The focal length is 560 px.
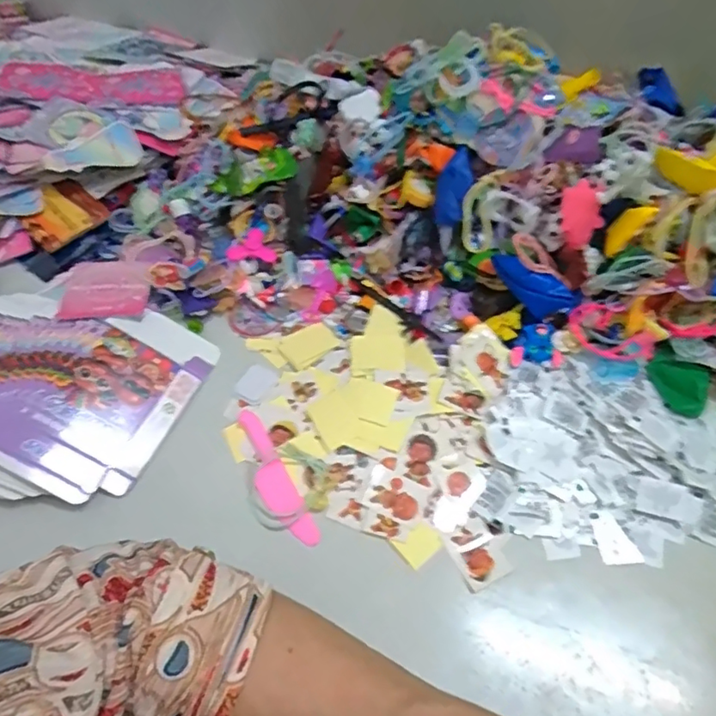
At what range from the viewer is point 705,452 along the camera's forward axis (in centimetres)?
39.0

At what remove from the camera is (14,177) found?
0.500 meters

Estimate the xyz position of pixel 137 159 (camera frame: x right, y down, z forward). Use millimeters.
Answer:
(-202, -182, 517)

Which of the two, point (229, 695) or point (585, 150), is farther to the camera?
point (585, 150)

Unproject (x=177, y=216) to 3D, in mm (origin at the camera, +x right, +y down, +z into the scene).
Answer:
(-157, -123, 490)

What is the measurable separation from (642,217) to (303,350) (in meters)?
0.272

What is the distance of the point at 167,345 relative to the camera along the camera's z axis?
0.430 metres

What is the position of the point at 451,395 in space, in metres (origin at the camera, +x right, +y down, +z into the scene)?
(0.069, 0.028, 0.417)

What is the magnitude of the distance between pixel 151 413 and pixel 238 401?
0.062 m

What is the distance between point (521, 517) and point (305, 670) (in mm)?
193

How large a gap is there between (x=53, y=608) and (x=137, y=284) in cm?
28.7

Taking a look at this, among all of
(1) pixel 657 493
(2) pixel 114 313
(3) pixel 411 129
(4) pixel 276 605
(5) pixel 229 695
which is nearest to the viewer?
(5) pixel 229 695

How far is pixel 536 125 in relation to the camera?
44.5 centimetres

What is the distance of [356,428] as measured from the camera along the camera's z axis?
1.307 ft

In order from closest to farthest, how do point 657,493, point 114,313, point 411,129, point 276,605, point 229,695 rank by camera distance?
point 229,695 → point 276,605 → point 657,493 → point 114,313 → point 411,129

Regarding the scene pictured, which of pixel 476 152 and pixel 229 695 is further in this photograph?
pixel 476 152

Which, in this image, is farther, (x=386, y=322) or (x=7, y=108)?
(x=7, y=108)

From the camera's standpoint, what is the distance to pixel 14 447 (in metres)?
0.364

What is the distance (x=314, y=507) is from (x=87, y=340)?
0.675 ft

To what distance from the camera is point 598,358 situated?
1.398 ft

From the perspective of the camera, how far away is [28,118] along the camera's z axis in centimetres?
53.0

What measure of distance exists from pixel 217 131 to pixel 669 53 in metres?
0.515

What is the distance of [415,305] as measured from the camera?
1.500 ft
